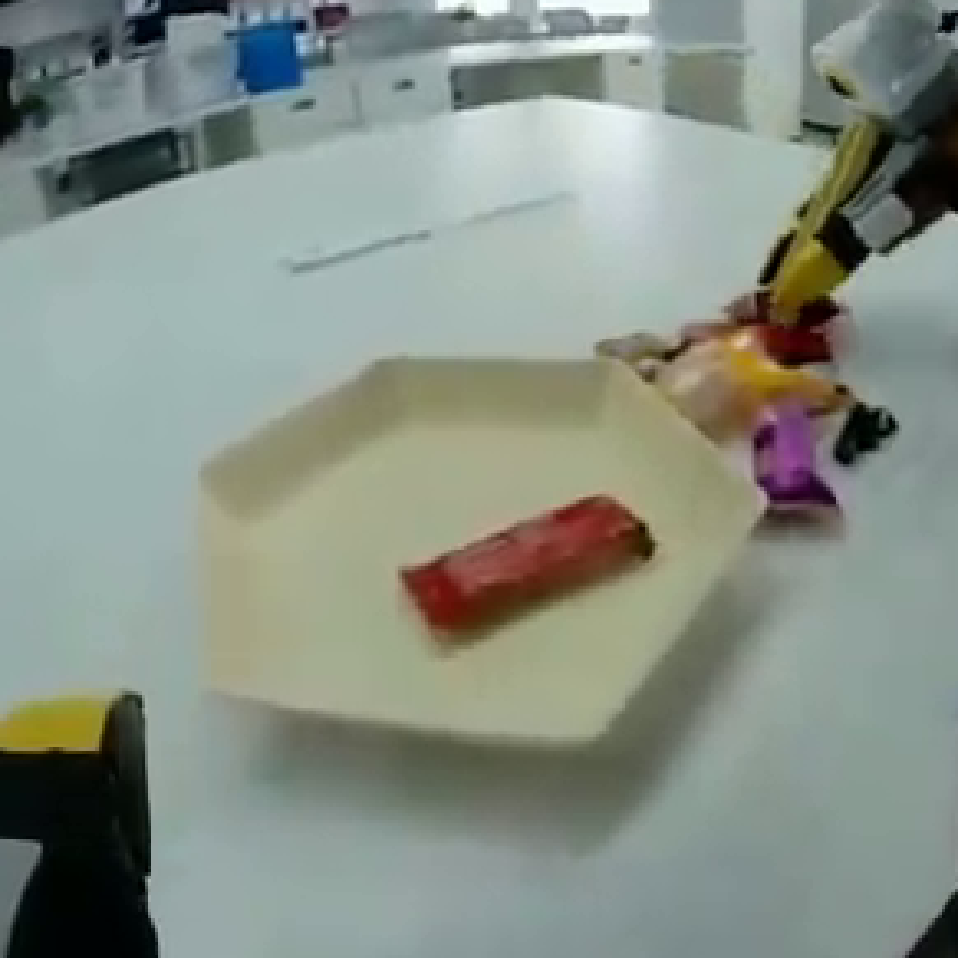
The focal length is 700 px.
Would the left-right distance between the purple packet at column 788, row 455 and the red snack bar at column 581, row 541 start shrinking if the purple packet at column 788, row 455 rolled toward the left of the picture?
yes
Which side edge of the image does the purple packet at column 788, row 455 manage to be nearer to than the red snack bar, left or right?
right
